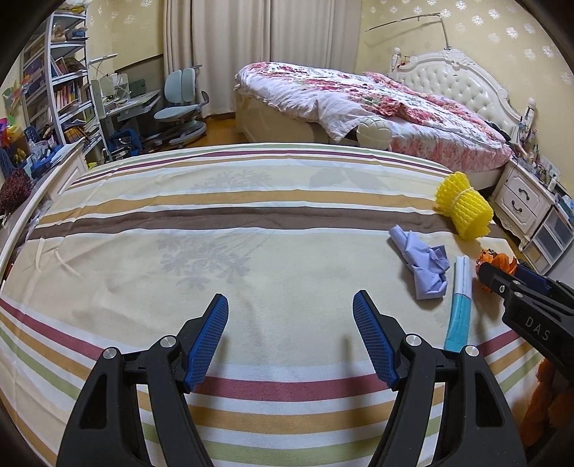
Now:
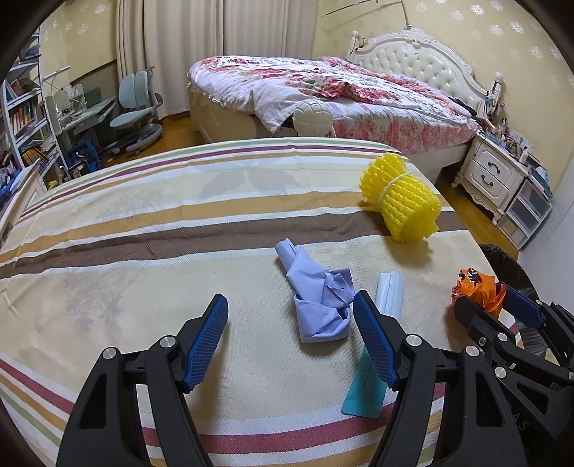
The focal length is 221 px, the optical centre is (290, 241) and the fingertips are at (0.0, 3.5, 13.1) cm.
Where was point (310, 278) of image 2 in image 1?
[421, 252]
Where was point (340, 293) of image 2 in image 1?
[440, 262]
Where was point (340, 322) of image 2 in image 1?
[441, 283]
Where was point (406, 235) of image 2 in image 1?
[469, 234]
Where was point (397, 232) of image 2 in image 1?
[464, 230]
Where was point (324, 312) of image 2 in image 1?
[432, 276]
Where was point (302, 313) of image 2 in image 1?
[419, 276]
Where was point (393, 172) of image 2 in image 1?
[461, 186]
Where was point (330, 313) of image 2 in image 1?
[435, 277]
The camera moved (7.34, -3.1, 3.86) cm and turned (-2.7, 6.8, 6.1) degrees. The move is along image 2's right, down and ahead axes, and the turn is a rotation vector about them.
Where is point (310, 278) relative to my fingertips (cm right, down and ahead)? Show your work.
Match in image 1: (421, 252)
Lens distortion: too large to triangulate
Depth by eye ≈ 12.4 cm
Right of the camera = (x − centre x) × depth ÷ focal length = (310 − 290) × 12.4 ÷ 221 = 1.1 cm
Down from the camera = (y − centre y) × depth ÷ focal length = (278 − 241) × 12.4 ÷ 221 = 2.1 cm
Offset = (right, down, depth) − fingertips = (1.1, 2.1, 12.4) − (0.0, 3.5, 13.1) = (1.1, -1.4, -0.7) cm
Between the fingers? maybe
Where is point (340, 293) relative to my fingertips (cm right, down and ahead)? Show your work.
Match in image 1: (440, 262)
Lens distortion: too large to triangulate
Depth by eye ≈ 11.8 cm
Right of the camera ≈ 2.8 cm
Down from the camera ≈ 2.9 cm
Offset = (right, down, depth) − fingertips = (2.8, 2.9, 11.8) − (0.0, 3.5, 13.1) = (2.8, -0.6, -1.3) cm
Between the fingers? maybe
